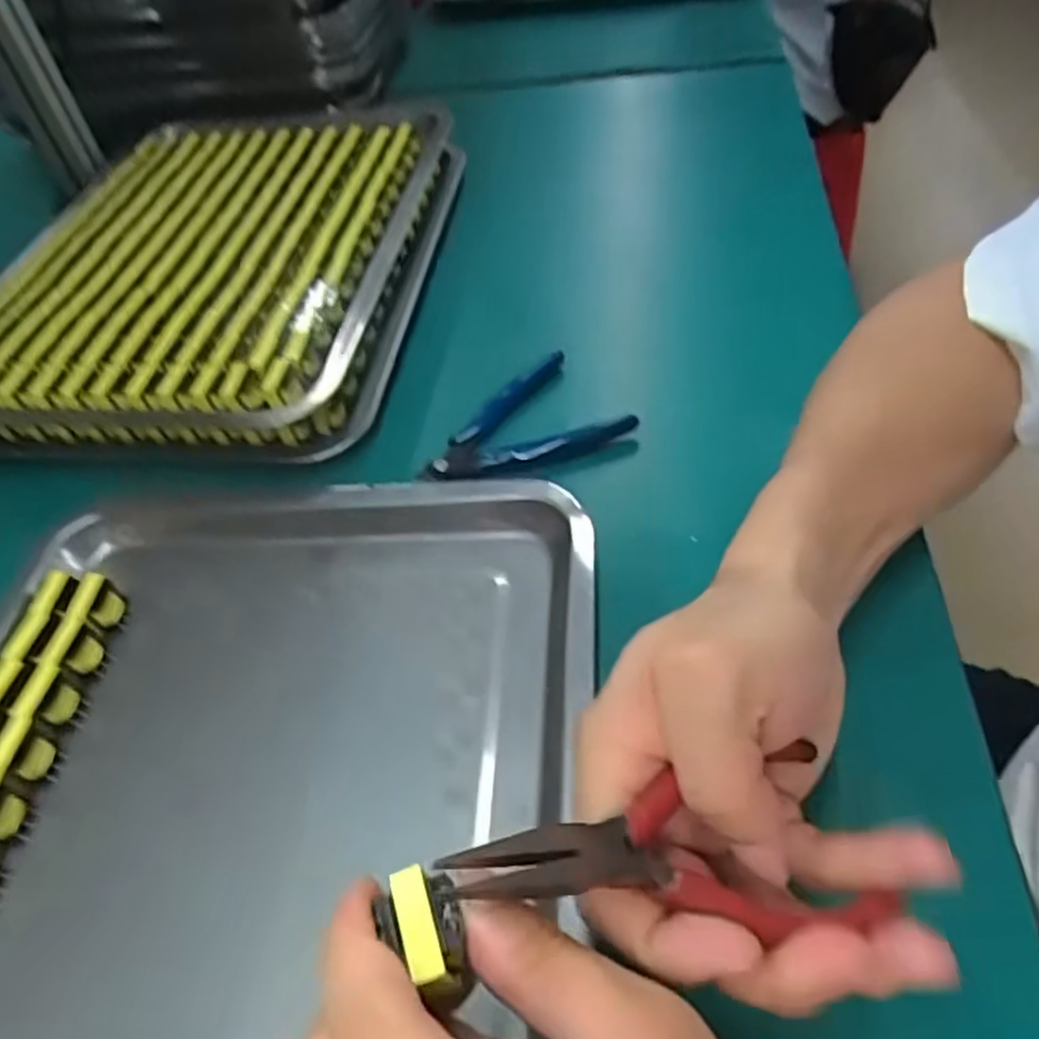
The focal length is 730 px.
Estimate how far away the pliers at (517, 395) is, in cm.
41.1
